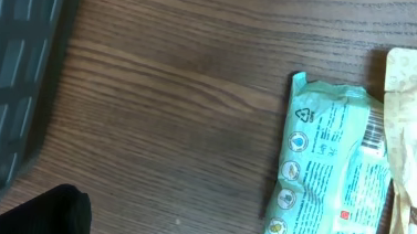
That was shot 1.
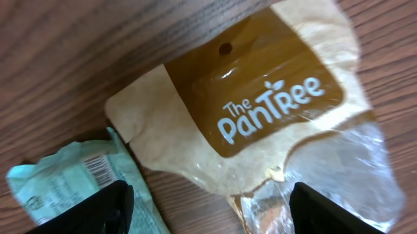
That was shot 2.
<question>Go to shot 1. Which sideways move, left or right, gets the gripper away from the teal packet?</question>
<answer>left</answer>
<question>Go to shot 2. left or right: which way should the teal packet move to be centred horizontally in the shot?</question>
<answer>right</answer>
